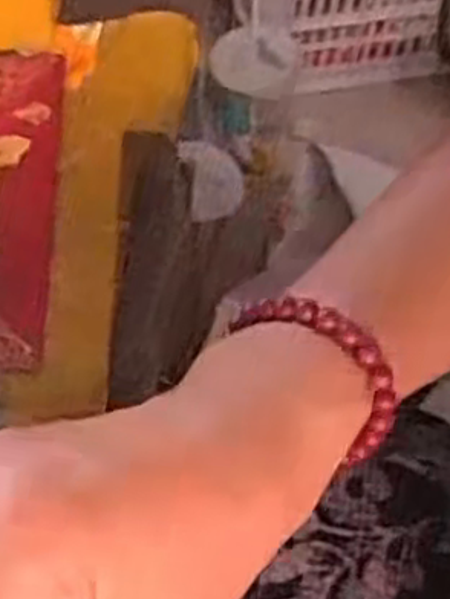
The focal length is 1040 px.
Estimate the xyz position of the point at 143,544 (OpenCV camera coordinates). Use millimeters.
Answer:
(-21, 64, 268)

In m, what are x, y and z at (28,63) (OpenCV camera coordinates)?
(-0.090, -0.107, 0.481)

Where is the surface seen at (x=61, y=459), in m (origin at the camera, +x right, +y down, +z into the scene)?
(-0.043, 0.042, 0.272)

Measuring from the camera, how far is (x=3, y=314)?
410mm

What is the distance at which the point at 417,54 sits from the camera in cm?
128.3

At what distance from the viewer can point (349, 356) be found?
1.040 ft

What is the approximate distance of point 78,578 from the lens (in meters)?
0.257

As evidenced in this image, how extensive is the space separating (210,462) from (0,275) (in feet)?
0.563

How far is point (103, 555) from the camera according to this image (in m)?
0.261

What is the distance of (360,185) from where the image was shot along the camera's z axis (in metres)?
1.007

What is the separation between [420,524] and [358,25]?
85.3 centimetres

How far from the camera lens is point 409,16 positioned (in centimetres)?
124.6

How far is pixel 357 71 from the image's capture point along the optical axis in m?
1.285

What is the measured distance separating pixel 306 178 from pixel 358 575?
56.8cm

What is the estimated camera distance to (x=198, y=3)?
1.178 metres
